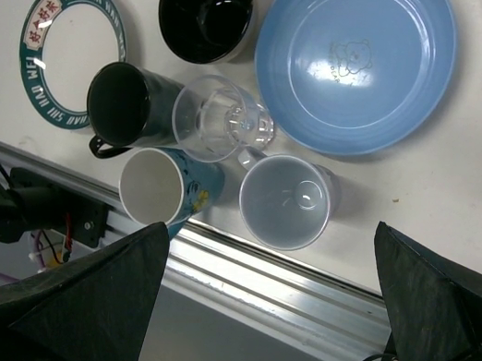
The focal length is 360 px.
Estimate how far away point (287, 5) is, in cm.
38.2
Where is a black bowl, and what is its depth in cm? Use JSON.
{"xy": [206, 3], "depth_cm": 41.4}
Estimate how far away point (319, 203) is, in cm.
40.3
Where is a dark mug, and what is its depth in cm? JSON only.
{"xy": [130, 100], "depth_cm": 42.6}
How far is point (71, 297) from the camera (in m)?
0.083
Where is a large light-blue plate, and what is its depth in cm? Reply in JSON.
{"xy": [355, 54], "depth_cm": 37.7}
